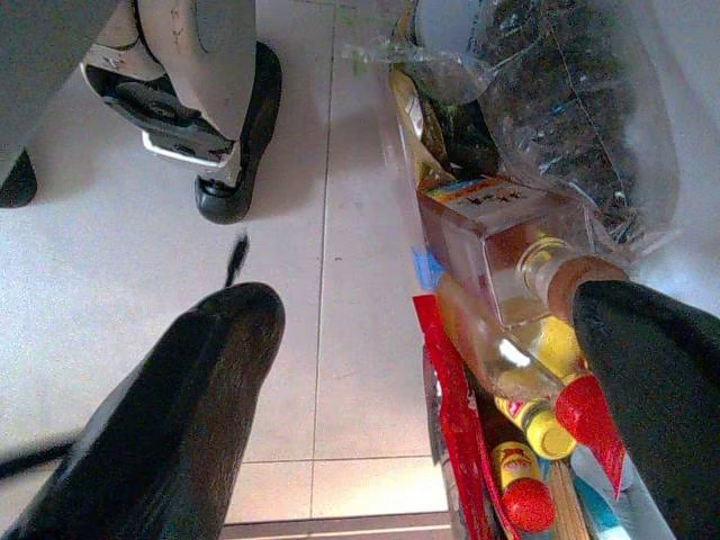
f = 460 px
the tiled floor @ x=325, y=226 z-depth	624 mm
the point at x=359, y=278 distance from lens	649 mm
camera-to-point at x=296, y=297 distance	647 mm
